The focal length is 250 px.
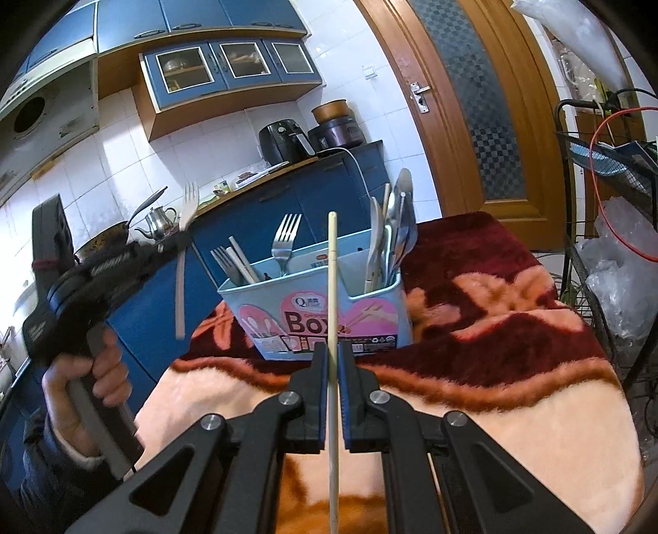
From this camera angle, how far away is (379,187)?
1403mm

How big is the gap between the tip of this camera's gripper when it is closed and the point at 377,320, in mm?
108

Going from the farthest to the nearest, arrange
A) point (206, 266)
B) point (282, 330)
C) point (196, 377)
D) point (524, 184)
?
point (524, 184) → point (206, 266) → point (196, 377) → point (282, 330)

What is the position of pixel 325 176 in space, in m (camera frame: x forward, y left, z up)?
(1.092, 0.021, 0.506)

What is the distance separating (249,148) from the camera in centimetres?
130.3

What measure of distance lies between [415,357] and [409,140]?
1.433 m

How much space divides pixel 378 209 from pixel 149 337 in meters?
0.768

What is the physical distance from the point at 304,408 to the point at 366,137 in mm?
1668

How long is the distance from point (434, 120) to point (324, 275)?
1283 millimetres

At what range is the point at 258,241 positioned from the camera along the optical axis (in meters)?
0.889

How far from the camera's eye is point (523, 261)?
253mm

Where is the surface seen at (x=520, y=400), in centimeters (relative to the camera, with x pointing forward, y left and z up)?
(13.3, -14.2, -8.6)

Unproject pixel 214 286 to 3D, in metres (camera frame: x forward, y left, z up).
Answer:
(0.787, 0.385, -0.004)

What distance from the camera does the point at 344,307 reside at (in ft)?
0.733

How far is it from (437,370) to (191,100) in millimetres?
1264

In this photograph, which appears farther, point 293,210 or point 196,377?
point 293,210

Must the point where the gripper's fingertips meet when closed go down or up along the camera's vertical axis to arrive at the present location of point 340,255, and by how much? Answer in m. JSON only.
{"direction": "up", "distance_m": 0.069}

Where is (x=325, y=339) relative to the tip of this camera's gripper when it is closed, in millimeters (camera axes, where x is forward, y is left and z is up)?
(112, 5, -16)

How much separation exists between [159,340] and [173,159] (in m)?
0.942

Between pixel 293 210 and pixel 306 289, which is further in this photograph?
pixel 293 210

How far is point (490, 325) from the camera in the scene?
20.2 cm

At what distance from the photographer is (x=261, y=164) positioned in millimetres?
1283

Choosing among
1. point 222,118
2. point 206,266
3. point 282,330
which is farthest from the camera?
point 222,118

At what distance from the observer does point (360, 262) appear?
0.262 meters

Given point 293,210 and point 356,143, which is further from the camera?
point 356,143

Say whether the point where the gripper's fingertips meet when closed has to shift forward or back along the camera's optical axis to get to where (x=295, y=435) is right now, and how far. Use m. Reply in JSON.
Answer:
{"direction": "back", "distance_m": 0.062}

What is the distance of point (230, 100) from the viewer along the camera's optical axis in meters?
0.974
